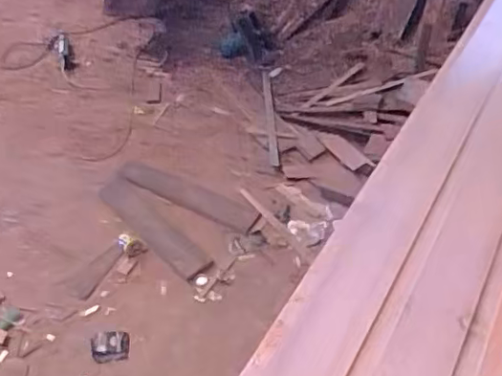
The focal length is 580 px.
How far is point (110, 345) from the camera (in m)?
1.638
